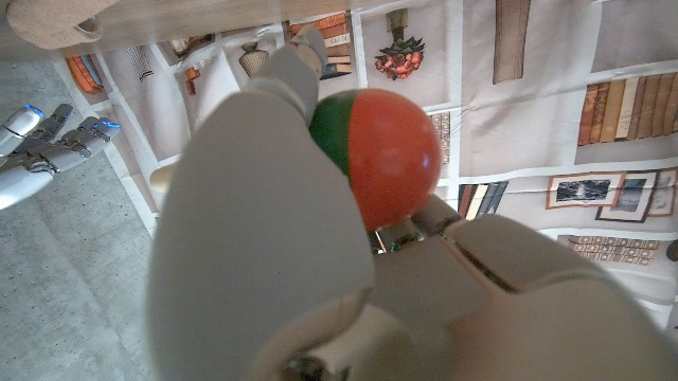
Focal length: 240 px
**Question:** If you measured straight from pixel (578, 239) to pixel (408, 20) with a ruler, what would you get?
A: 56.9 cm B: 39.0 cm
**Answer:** A

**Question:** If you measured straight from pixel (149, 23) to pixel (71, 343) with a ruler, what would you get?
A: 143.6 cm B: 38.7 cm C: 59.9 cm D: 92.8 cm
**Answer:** D

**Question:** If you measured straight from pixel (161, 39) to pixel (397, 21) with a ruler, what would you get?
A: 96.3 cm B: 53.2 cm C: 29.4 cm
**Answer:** B

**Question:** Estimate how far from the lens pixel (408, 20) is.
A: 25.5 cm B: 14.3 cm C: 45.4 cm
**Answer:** C

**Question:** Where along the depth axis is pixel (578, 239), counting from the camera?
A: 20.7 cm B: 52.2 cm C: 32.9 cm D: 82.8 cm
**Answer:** B

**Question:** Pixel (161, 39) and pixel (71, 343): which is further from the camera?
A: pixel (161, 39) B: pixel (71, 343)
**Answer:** B

